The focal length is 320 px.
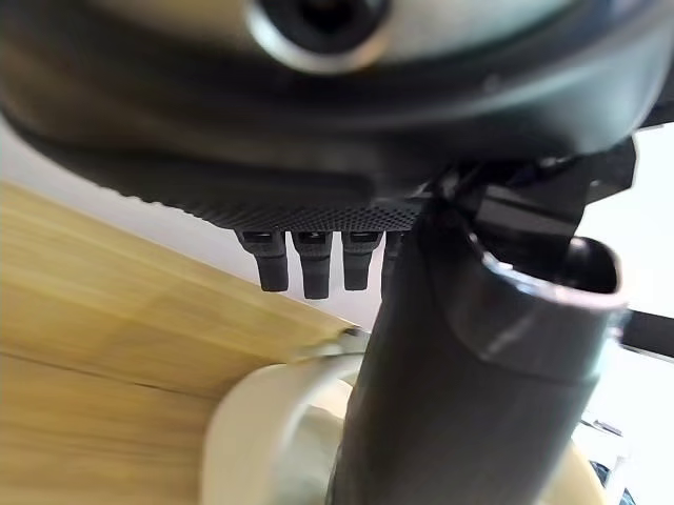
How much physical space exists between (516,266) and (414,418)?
0.04 meters

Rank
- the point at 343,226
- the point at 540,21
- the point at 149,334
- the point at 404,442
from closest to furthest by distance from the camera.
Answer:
1. the point at 540,21
2. the point at 404,442
3. the point at 343,226
4. the point at 149,334

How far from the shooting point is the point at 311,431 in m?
0.19

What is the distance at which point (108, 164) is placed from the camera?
57 mm

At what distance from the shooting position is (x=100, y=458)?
147 millimetres

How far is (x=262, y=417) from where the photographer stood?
15.3 centimetres

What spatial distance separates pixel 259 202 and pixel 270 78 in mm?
28

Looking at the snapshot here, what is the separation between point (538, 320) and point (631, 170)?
0.04m

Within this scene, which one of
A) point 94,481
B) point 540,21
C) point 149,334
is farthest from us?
point 149,334

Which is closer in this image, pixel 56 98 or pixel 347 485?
pixel 56 98

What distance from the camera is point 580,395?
0.203 ft

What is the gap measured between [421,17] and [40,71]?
5.5cm

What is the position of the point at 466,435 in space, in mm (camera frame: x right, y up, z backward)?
(23, -34, -65)

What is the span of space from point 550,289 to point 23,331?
0.741 ft

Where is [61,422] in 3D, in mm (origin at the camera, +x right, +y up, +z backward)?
(-132, -71, -145)

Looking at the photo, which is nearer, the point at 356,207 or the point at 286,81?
the point at 286,81

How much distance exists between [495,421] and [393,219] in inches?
2.03

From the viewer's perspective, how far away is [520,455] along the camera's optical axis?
6.6 centimetres

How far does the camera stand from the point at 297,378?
163mm

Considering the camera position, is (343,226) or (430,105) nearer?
(430,105)

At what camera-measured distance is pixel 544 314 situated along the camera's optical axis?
2.08 inches

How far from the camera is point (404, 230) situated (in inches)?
3.75

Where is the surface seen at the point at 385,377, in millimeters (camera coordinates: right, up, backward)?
(8, -25, -71)
